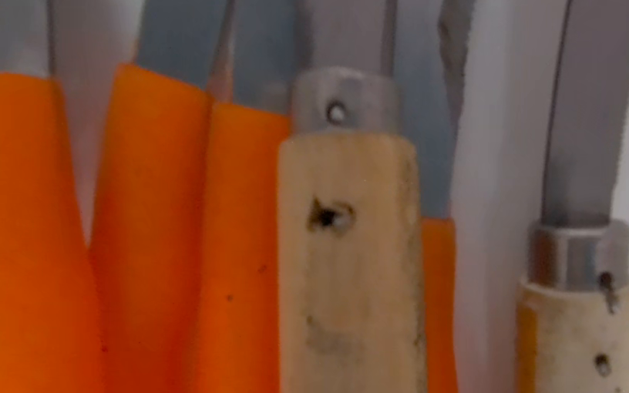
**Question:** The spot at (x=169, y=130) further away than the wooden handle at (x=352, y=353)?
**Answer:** yes

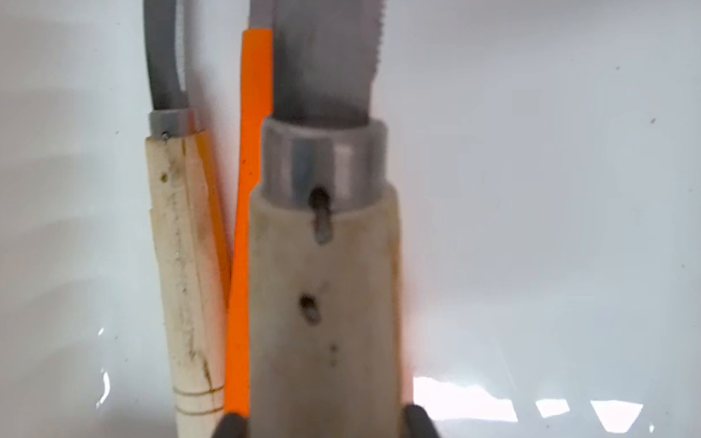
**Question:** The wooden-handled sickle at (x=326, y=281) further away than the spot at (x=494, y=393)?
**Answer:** no

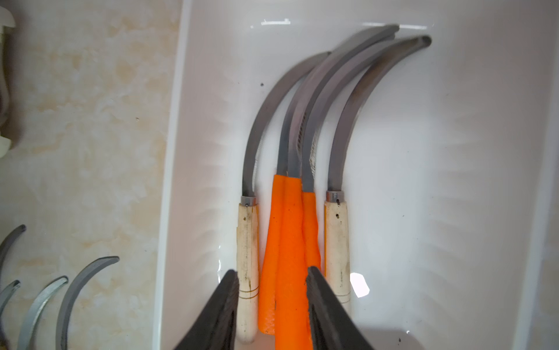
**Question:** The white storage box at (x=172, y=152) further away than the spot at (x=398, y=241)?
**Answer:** no

